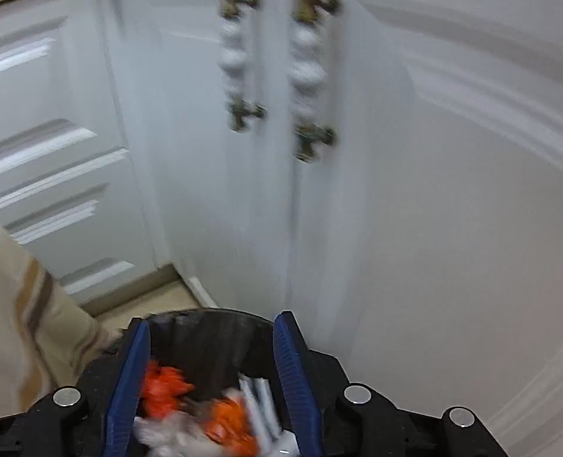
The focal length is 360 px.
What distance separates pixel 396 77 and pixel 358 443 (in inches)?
7.27

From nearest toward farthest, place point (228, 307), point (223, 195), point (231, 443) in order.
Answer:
point (231, 443)
point (223, 195)
point (228, 307)

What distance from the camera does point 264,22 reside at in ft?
0.789

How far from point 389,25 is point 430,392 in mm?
263

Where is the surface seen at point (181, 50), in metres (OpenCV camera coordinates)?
(-0.105, -0.203, 0.365)

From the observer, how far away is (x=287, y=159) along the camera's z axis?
301 millimetres

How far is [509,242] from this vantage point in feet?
0.552

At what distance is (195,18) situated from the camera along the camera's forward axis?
1.033 feet

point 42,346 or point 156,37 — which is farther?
point 156,37

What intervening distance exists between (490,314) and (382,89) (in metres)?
0.148

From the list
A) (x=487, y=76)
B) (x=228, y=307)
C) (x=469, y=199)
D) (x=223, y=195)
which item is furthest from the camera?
(x=228, y=307)

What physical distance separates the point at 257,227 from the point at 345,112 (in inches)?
7.53

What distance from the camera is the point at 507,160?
154 millimetres

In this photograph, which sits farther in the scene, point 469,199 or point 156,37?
point 156,37

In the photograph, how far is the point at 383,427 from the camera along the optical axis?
6.9 cm

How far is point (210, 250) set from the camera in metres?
0.550

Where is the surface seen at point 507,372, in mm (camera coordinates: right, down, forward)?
(152, 89, 188)

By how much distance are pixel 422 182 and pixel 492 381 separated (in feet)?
0.463

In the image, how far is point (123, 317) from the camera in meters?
0.785

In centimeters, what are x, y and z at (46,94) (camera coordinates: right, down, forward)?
(-35.6, -21.7, 45.1)

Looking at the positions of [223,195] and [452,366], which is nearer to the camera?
[452,366]

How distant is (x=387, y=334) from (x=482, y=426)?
0.731 ft

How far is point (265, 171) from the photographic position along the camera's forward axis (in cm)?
33.5
